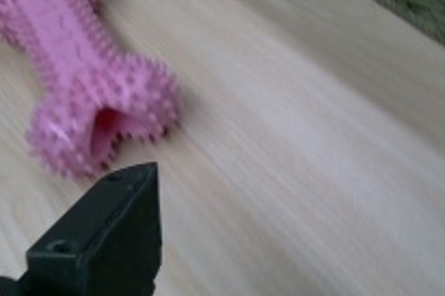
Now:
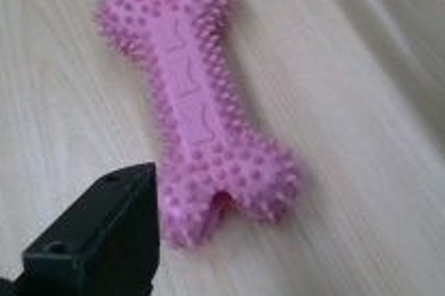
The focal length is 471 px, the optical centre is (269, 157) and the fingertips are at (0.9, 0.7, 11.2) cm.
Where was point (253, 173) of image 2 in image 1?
[129, 82]
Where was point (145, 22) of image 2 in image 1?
out of view
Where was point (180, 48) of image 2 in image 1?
[51, 10]
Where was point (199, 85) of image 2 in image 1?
[71, 31]
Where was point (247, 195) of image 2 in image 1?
[125, 100]
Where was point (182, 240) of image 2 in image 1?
[72, 157]
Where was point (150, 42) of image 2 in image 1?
[23, 12]
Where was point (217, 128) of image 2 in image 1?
[91, 57]
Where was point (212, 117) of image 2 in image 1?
[86, 51]
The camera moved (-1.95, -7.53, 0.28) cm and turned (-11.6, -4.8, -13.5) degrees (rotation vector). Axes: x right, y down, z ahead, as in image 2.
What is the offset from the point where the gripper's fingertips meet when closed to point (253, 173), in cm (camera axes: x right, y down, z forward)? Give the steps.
Match in image 1: (129, 82)
Lens distortion: small
With the camera's turn undone = (129, 82) rotated by (11.6, 4.8, 13.5) degrees = (197, -45)
Shift in y = -45 - 173 = -218 px
Pixels from centre = -45 - 157 = -202 px
Depth = (focal length × move down - pixels from centre × move ahead) / shift = (471 × (-7.53) - (-202) × 0.28) / (-218) = (-3546.63 - (-56.56)) / (-218) = -3490.07 / (-218) = 16.0 cm
Right of the camera = (x - centre x) × depth / focal length = (253 - 269) × 16.0 / 471 = -0.5 cm
Down from the camera = (y - centre y) × depth / focal length = (173 - 157) × 16.0 / 471 = 0.5 cm
From the fingertips = (right, down, depth) - fingertips = (-0.5, 0.5, 16.0) - (0.9, 0.7, 11.2) = (-1.4, -0.2, 4.8) cm
Would closing now pinch that exact spot? no
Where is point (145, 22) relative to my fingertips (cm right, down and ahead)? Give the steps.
Match in image 1: out of view, so can't triangulate
Depth by eye ≈ 18.5 cm
Right of the camera = (x - centre x) × depth / focal length = (145 - 269) × 18.5 / 471 = -4.9 cm
Down from the camera = (y - centre y) × depth / focal length = (22 - 157) × 18.5 / 471 = -5.3 cm
From the fingertips = (right, down, depth) - fingertips = (-4.9, -5.3, 18.5) - (0.9, 0.7, 11.2) = (-5.8, -6.0, 7.3) cm
Would closing now pinch that exact spot? no
